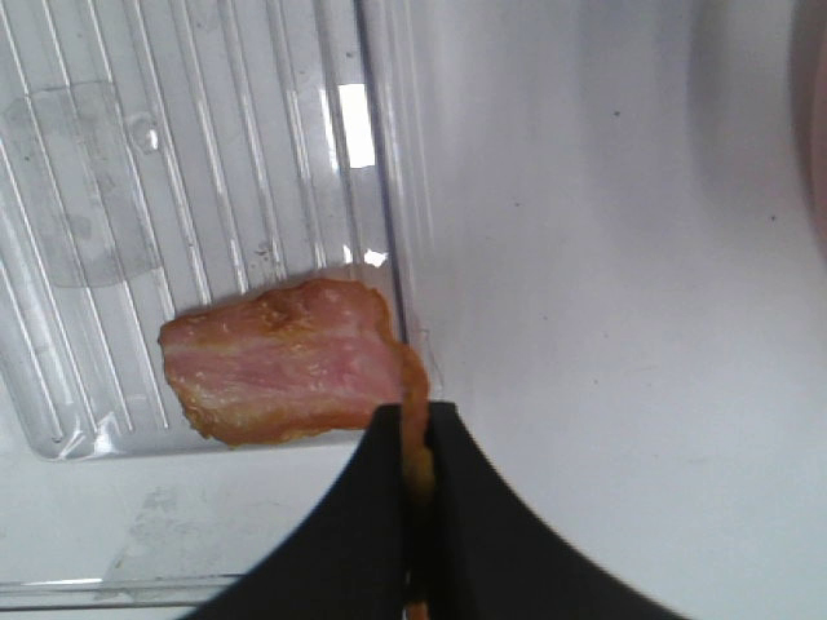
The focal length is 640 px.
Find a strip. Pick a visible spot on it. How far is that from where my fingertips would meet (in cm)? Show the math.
Where the fingertips would meet: pixel (410, 449), depth ≈ 12.1 cm
Strip: pixel (278, 363), depth ≈ 17.3 cm
Forward = object depth − fingertip depth = 17.3 − 12.1 = 5.2 cm
Right of the fingertips ≈ -3.6 cm
Down from the fingertips ≈ -1.0 cm
Distance = √(forward² + right² + down²) = √(5.2² + (-3.6)² + (-1.0)²) = 6.4 cm
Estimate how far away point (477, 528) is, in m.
0.077
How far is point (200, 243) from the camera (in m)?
0.169
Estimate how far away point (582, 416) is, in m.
0.181
